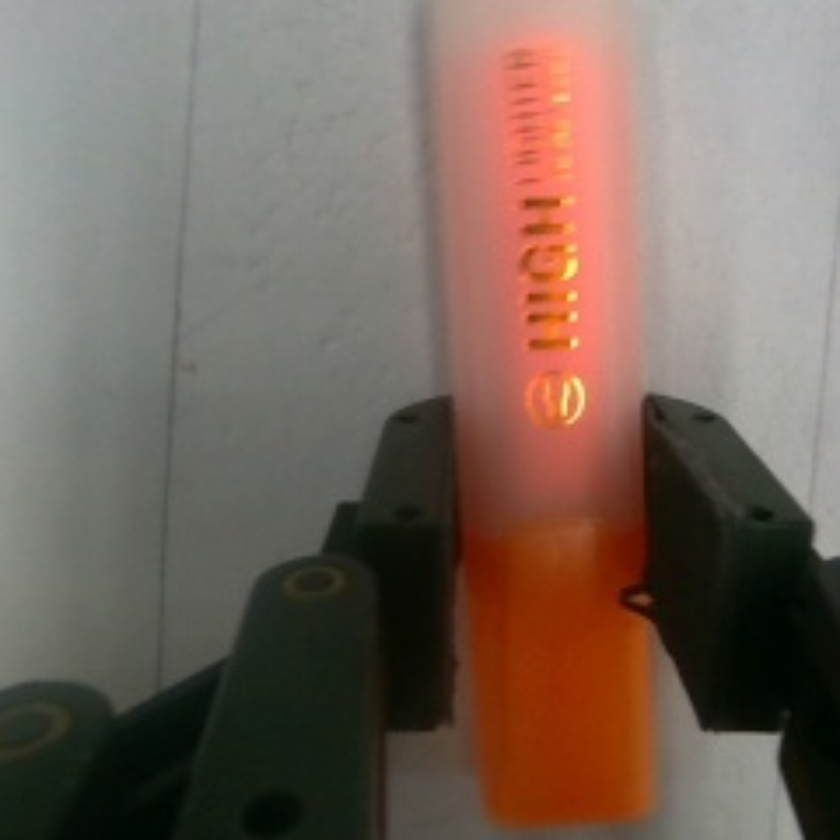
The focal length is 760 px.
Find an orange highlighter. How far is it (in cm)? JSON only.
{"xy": [530, 78], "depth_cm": 7.9}
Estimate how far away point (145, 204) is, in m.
0.110
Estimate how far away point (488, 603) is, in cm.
8.5
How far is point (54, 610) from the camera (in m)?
0.115
